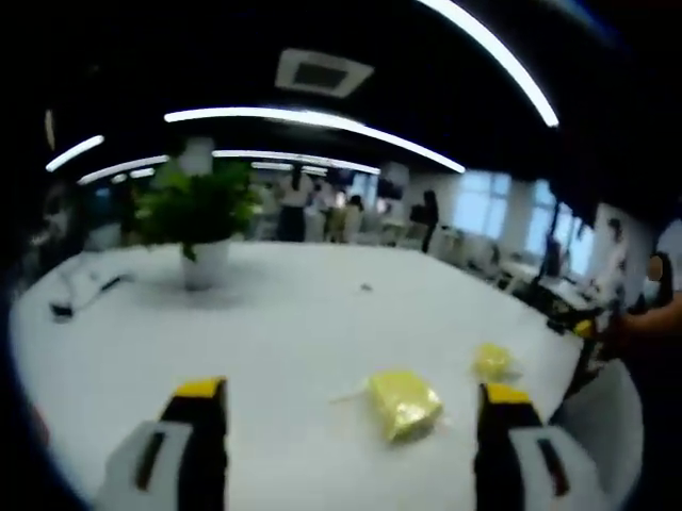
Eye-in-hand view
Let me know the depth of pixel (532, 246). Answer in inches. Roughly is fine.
129 in.
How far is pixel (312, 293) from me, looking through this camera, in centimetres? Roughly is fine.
58 cm.
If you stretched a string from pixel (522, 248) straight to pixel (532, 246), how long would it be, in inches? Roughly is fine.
9 in.
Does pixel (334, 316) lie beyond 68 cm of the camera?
No.
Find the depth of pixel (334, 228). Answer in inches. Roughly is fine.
128 in.
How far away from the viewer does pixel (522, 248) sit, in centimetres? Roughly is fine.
346 cm.
